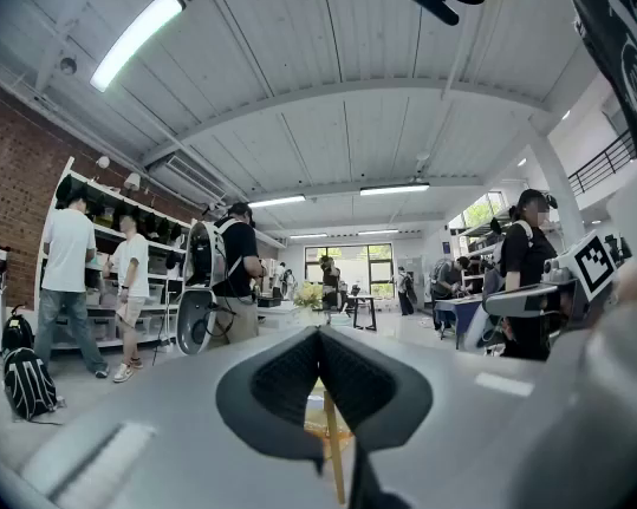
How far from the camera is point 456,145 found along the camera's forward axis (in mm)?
2055

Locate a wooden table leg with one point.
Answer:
(335, 449)

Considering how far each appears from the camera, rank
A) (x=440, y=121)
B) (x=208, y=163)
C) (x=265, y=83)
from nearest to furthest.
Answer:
(x=265, y=83), (x=440, y=121), (x=208, y=163)

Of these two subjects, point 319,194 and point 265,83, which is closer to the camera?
point 265,83

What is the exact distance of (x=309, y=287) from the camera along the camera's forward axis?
0.92m

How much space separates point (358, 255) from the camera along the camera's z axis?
580.1 cm

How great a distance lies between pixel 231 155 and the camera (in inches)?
95.31

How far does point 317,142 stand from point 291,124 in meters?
0.47

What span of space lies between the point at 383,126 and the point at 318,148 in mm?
972

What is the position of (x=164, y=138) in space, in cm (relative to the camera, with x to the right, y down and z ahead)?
(-226.4, -164.7, 179.6)

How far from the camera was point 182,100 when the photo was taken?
1314 millimetres

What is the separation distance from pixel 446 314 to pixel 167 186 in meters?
5.40

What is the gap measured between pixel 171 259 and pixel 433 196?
532.7 centimetres

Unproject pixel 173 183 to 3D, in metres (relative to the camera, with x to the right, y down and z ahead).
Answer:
(-2.591, -1.214, 2.494)

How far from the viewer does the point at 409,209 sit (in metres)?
4.53

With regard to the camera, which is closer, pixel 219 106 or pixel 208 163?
pixel 219 106

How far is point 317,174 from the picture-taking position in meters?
3.04

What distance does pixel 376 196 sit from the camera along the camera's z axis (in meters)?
3.84
